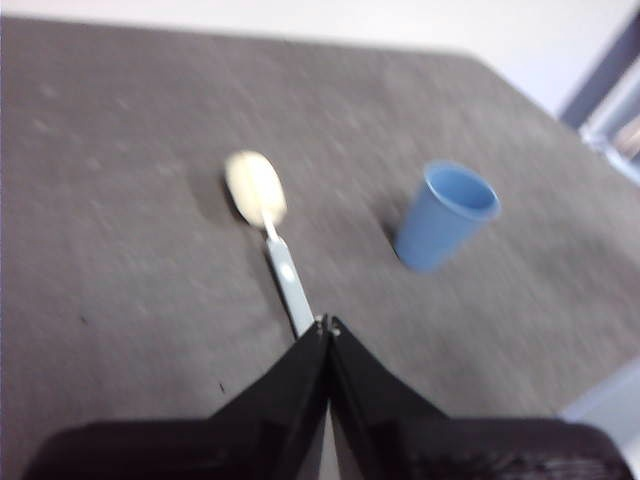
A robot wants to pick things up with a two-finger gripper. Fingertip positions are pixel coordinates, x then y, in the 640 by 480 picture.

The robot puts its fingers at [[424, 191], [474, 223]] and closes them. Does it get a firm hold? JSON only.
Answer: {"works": false, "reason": "too_narrow"}

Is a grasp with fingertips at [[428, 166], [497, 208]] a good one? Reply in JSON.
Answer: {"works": false, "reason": "slips"}

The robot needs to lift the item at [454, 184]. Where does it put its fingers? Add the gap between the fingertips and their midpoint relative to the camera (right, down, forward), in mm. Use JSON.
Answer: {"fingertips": [[413, 184], [486, 231]], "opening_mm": 90, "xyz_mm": [129, -35, 480]}

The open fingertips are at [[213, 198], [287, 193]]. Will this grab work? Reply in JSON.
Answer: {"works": true}

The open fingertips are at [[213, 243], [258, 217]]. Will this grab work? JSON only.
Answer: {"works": false, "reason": "finger_hits_object"}

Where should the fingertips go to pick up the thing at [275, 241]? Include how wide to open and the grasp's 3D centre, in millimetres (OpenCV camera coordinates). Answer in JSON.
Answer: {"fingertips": [[247, 246], [287, 229]], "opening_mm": 53, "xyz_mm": [-61, -3, 464]}

